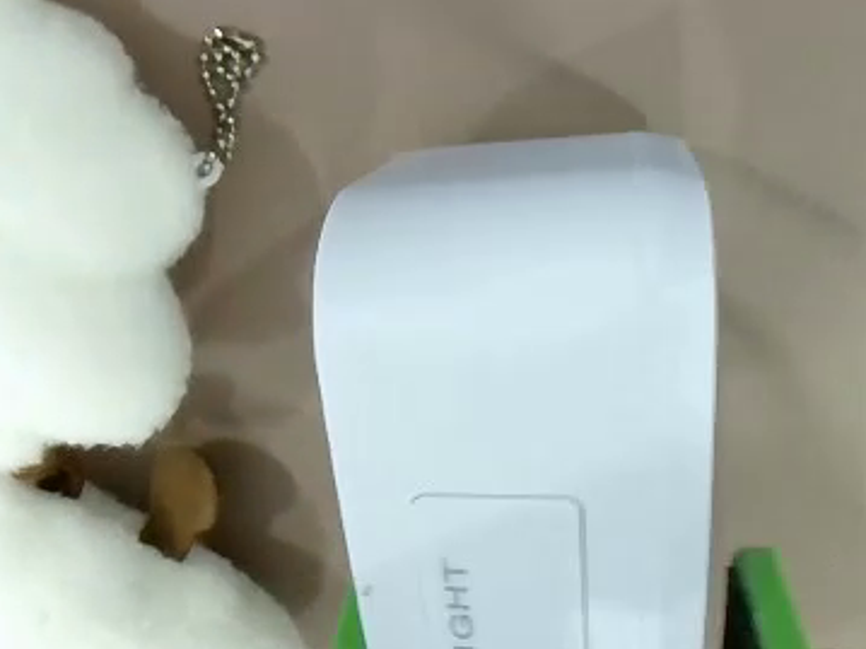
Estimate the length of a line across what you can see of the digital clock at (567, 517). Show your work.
Real span ≈ 4.5 cm
Opposite edges: (343, 517), (710, 517)
Apparent span = 710 - 343 = 367 px
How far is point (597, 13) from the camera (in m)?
0.150
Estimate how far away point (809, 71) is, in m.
0.151
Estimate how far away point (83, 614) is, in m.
0.162
